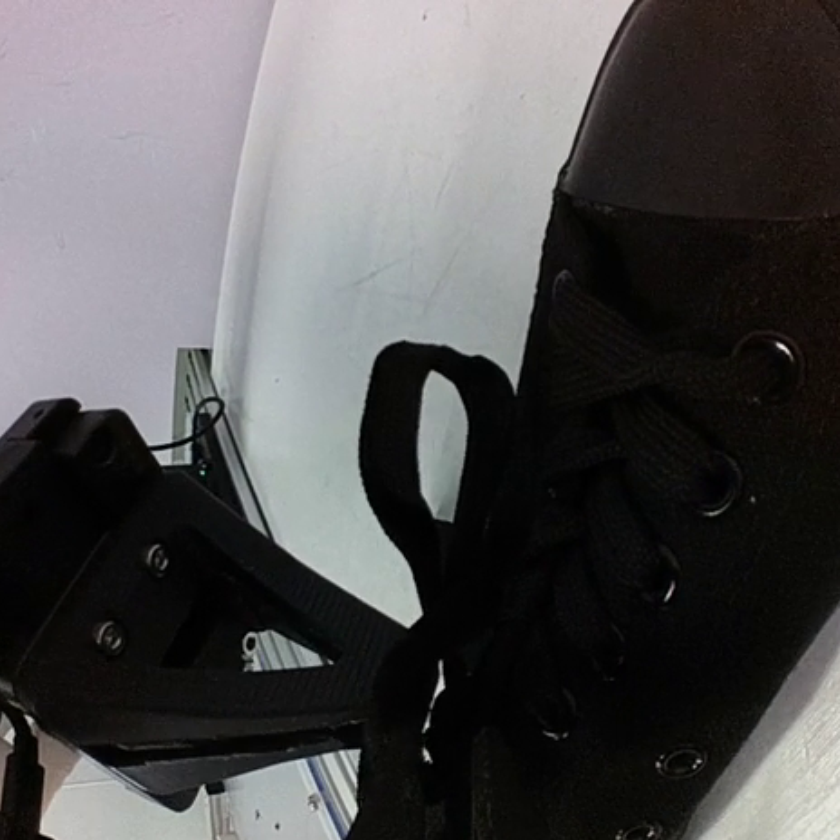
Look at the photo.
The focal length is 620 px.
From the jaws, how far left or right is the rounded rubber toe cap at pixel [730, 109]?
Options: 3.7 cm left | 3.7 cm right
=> 3.7 cm right
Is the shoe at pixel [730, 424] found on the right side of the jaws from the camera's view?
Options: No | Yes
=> Yes
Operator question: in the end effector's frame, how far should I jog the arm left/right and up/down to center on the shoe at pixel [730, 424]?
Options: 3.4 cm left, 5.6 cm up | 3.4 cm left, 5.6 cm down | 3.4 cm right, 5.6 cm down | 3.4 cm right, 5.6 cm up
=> 3.4 cm right, 5.6 cm up
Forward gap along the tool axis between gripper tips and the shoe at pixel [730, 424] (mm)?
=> 6 mm
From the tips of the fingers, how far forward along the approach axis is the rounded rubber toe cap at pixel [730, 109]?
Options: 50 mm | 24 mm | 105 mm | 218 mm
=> 24 mm
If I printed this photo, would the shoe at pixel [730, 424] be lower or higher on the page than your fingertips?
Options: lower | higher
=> higher
